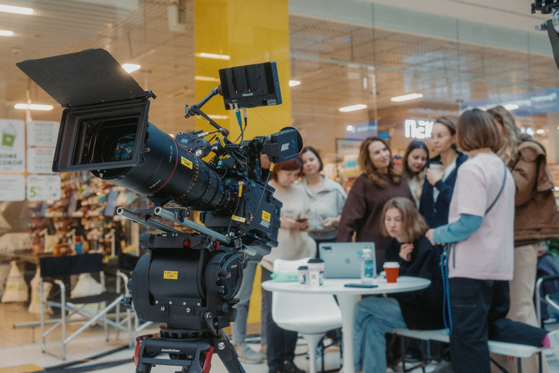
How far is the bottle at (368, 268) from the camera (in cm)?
326.6
